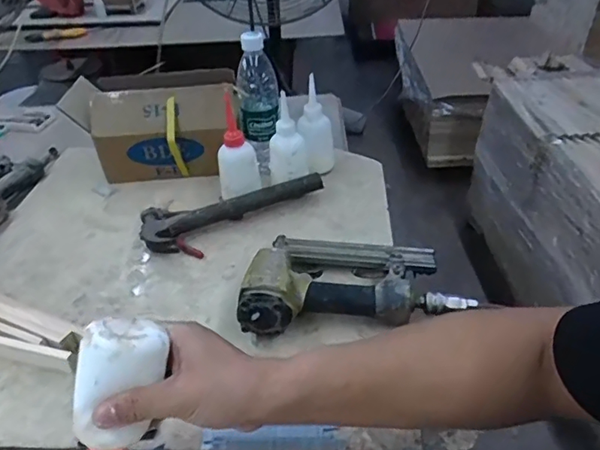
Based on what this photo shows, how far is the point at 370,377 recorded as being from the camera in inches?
15.06

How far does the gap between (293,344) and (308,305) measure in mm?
46

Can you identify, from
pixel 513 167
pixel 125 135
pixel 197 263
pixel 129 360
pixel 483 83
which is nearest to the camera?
pixel 129 360

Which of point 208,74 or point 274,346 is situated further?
point 208,74

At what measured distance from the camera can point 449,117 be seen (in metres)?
1.89

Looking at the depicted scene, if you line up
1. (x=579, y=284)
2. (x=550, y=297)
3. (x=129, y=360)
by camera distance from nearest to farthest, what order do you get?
(x=129, y=360), (x=579, y=284), (x=550, y=297)

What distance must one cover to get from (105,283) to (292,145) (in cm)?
33.0

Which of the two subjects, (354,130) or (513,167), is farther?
(354,130)

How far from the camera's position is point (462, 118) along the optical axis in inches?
73.43

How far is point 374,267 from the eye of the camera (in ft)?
2.08

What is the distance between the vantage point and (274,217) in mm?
752

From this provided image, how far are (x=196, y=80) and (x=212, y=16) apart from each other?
2.437 feet

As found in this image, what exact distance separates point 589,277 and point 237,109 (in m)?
0.76

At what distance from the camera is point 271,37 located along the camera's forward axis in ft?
5.27

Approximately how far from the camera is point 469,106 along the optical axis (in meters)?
1.82

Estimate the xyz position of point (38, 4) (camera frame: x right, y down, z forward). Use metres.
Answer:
(-0.946, -0.799, 1.828)

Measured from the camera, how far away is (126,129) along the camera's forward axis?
2.655ft

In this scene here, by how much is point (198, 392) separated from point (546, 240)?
105.3 centimetres

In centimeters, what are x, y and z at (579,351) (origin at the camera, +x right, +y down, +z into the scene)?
(19.3, 8.8, 34.9)

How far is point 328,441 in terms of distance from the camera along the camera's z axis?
473 millimetres

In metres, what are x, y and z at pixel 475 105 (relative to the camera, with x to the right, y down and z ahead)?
(0.631, -0.428, 1.814)

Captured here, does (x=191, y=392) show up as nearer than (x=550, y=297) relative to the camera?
Yes

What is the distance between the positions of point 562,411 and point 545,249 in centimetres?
90.7
